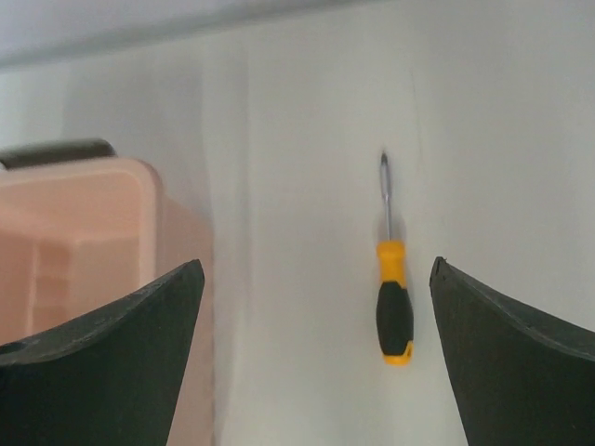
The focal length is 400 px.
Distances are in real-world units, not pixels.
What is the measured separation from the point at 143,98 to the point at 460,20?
1.135 feet

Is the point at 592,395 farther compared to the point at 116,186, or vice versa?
the point at 116,186

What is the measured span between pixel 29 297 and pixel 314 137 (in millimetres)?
319

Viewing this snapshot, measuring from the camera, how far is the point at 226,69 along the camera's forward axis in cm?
43.6

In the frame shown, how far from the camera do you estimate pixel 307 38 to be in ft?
1.379

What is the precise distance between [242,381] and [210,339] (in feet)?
0.164

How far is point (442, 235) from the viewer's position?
36.1 centimetres

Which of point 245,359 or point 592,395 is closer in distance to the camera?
point 592,395

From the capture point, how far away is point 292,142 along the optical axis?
40.7cm

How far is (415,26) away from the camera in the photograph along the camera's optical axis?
0.396 metres

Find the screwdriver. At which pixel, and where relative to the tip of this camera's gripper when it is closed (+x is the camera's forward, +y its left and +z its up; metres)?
[392, 297], offset (0.187, -0.074, -0.047)

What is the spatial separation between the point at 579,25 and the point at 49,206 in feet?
1.680

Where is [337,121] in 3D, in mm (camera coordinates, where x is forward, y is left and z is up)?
(400, -40, 102)

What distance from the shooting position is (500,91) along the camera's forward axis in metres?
0.368

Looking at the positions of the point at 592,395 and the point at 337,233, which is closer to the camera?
the point at 592,395

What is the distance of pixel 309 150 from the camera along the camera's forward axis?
40.2 cm

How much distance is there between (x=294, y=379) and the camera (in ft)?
1.221

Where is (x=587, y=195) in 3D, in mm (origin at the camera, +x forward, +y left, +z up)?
(337, -256, 24)

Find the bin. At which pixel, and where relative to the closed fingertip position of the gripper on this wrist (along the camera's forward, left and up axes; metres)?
[63, 252], offset (0.286, 0.253, -0.014)
